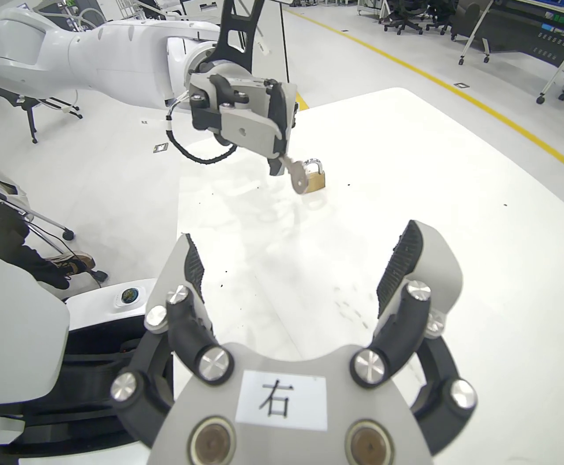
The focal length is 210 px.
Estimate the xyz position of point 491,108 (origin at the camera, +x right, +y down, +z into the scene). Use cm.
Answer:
(181.3, -99.7, 178.4)

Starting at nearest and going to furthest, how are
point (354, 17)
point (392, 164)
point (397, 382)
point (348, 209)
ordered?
point (397, 382) < point (348, 209) < point (392, 164) < point (354, 17)

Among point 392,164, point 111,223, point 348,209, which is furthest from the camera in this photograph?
point 111,223

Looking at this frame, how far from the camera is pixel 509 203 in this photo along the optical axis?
296 millimetres

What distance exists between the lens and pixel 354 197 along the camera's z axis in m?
0.344

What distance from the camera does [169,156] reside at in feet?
6.697

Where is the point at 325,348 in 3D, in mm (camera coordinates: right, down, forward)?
(40, 138, 222)

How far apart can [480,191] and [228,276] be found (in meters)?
0.399

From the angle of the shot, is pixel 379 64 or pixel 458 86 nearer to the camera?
pixel 458 86

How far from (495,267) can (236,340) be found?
32.5 centimetres

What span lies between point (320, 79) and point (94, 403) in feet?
10.540

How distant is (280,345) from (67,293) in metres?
1.761

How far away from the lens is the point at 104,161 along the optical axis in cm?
219.0

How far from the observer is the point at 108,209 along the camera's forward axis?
1706 millimetres

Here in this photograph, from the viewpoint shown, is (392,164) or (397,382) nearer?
(397,382)

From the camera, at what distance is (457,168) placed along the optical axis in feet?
1.151

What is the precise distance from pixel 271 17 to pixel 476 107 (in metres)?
1.953

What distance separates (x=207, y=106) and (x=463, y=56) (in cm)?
356.4

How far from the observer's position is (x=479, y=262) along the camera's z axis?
9.99 inches

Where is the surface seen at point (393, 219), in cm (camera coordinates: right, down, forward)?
(15.4, 0.1, 30.8)

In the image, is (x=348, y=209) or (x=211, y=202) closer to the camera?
(x=348, y=209)

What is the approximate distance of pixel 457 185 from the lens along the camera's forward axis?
0.330m

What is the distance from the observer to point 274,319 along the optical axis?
0.248 metres
